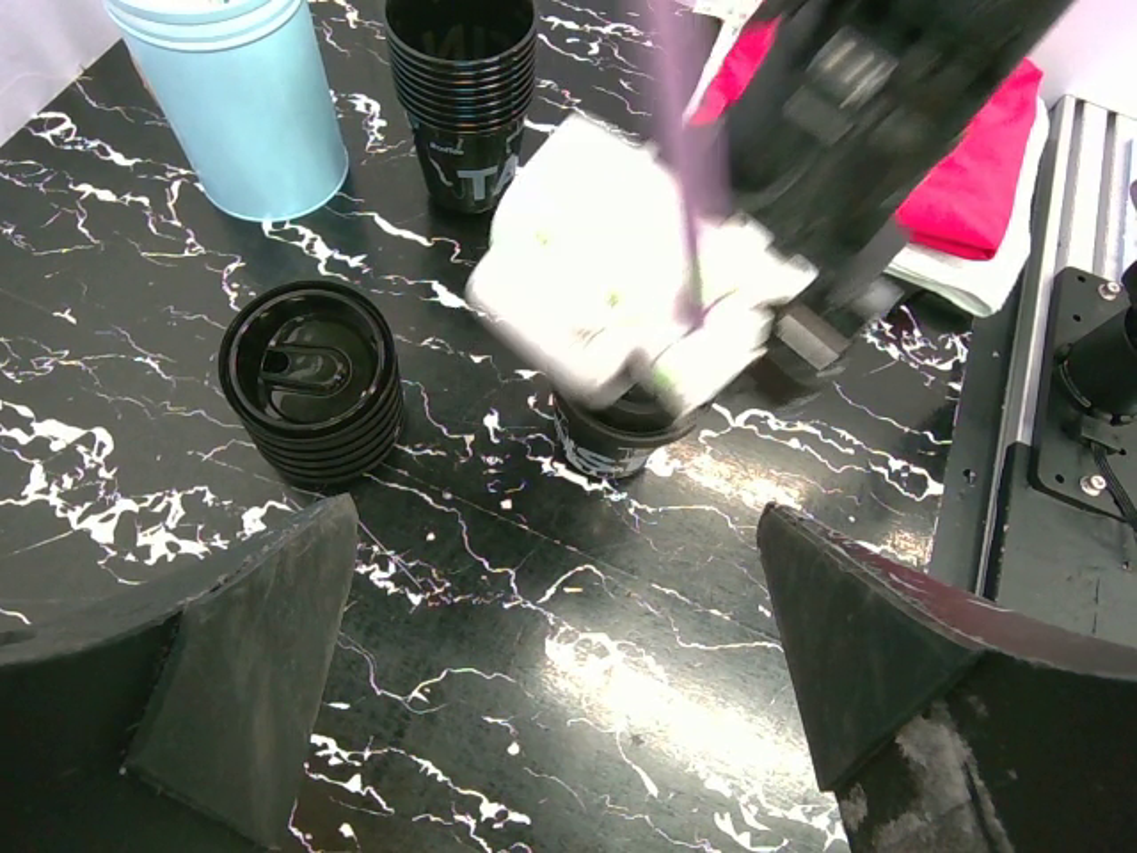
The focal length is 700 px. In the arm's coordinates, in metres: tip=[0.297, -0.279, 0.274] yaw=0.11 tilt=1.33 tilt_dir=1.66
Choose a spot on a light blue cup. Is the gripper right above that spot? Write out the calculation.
Light blue cup: at (235, 75)
Going straight down, the gripper lands at: (526, 679)
Gap right in the picture ≈ -0.180 m
Gap up in the picture ≈ 0.303 m
Picture right, in the arm's axes = (cos(yaw), sin(yaw)) = (cos(0.11), sin(0.11)) = (0.994, 0.110)
Picture up, in the arm's axes = (-sin(yaw), cos(yaw)) = (-0.110, 0.994)
Move = gap right × picture right + gap up × picture up = -0.180 × (0.994, 0.110) + 0.303 × (-0.110, 0.994) = (-0.212, 0.281) m
Goal = tip + move = (0.297, -0.279) + (-0.212, 0.281) = (0.085, 0.002) m
Distance to move = √((-0.212)² + 0.281²) = 0.352 m
Lined up (within 0.02 m)? 0.352 ≥ 0.02, so no
